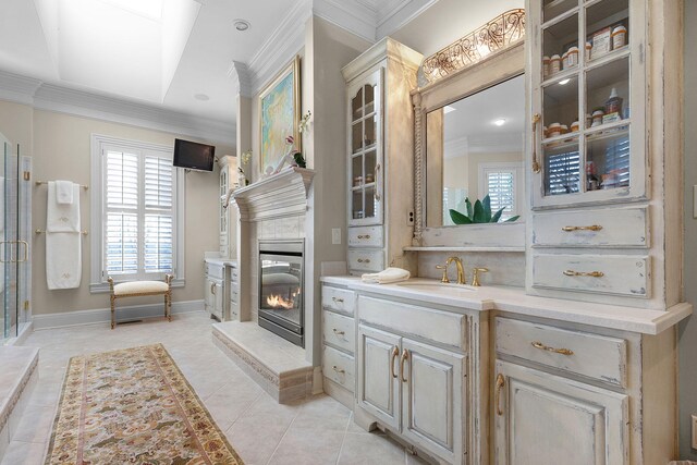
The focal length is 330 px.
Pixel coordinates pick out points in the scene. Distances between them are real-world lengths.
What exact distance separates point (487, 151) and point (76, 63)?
15.2ft

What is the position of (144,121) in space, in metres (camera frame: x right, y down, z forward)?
(-3.03, -1.65, 4.95)

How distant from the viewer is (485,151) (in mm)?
2145

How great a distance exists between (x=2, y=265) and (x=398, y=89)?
4.06 m

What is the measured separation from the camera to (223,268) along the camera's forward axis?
14.5ft

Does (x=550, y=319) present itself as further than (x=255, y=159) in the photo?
No

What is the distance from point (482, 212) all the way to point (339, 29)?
184 cm

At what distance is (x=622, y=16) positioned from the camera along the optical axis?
133 centimetres

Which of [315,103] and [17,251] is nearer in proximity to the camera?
[315,103]

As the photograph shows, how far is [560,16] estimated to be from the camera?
1489 millimetres

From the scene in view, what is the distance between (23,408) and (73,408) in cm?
28

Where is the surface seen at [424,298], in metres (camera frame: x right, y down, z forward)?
(0.37, 0.32, 1.62)

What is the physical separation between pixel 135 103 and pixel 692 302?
6054 millimetres

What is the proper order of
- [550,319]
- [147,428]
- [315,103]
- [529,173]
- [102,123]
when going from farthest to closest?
1. [102,123]
2. [315,103]
3. [147,428]
4. [529,173]
5. [550,319]

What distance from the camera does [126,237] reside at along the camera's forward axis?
4.80 m

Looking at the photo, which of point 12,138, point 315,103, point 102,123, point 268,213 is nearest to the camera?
point 315,103

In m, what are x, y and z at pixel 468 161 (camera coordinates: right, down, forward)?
(0.81, -0.47, 2.23)

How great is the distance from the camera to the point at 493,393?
4.68 feet

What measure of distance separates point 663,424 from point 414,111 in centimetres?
217

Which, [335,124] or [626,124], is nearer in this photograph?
[626,124]

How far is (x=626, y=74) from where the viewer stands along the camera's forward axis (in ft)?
4.27

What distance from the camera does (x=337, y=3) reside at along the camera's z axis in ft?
8.47

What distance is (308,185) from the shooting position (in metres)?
2.56
